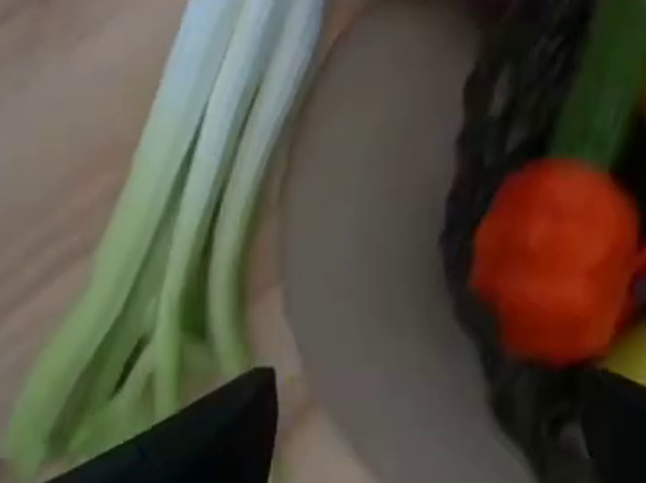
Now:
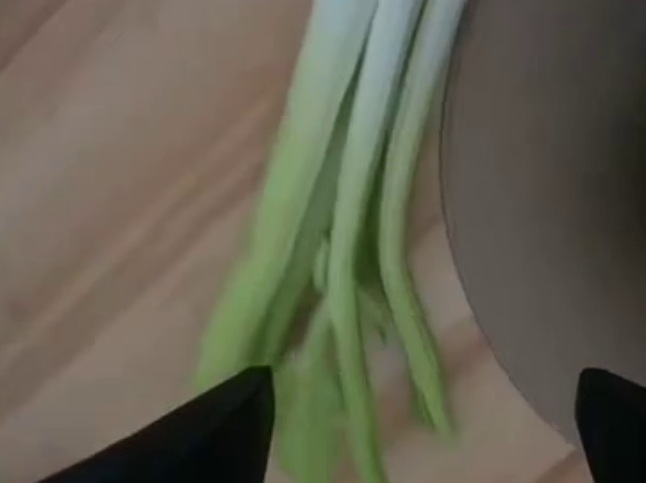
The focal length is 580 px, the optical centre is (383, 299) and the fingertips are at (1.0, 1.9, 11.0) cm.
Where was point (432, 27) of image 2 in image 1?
[263, 114]
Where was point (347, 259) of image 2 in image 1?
[174, 308]
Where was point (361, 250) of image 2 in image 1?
[191, 302]
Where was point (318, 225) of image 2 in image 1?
[155, 278]
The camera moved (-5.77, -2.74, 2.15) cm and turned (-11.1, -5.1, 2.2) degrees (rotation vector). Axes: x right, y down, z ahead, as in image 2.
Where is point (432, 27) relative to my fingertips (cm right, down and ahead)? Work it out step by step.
Match in image 1: (263, 114)
Lens distortion: small
With the camera's turn undone = (263, 114) rotated by (11.1, 5.1, -2.2) degrees = (299, -11)
Parallax in x = 299 - 432 = -133 px
Pixels from centre = 299 - 383 = -84 px
Depth = (focal length * move right - pixels from centre * move ahead) / parallax = (580 * (-5.77) - (-84) * 2.15) / (-133) = (-3346.6 - (-180.6)) / (-133) = -3166 / (-133) = 23.8 cm
Right of the camera = (x - centre x) * depth / focal length = (432 - 383) * 23.8 / 580 = 2.0 cm
Down from the camera = (y - centre y) * depth / focal length = (27 - 299) * 23.8 / 580 = -11.2 cm
From the fingertips = (right, down, depth) - fingertips = (2.0, -11.2, 23.8) - (1.0, 1.9, 11.0) = (1.0, -13.1, 12.8) cm
Would closing now pinch that exact spot? no
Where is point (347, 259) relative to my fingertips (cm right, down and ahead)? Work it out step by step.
Match in image 1: (174, 308)
Lens distortion: small
With the camera's turn undone = (174, 308) rotated by (11.1, 5.1, -2.2) degrees = (227, 203)
Parallax in x = 227 - 347 = -120 px
Pixels from centre = 227 - 383 = -156 px
Depth = (focal length * move right - pixels from centre * move ahead) / parallax = (580 * (-5.77) - (-156) * 2.15) / (-120) = (-3346.6 - (-335.4)) / (-120) = -3011.2 / (-120) = 25.1 cm
Right of the camera = (x - centre x) * depth / focal length = (347 - 383) * 25.1 / 580 = -1.6 cm
Down from the camera = (y - centre y) * depth / focal length = (259 - 299) * 25.1 / 580 = -1.7 cm
From the fingertips = (right, down, depth) - fingertips = (-1.6, -1.7, 25.1) - (1.0, 1.9, 11.0) = (-2.6, -3.6, 14.1) cm
Would closing now pinch that exact spot? no
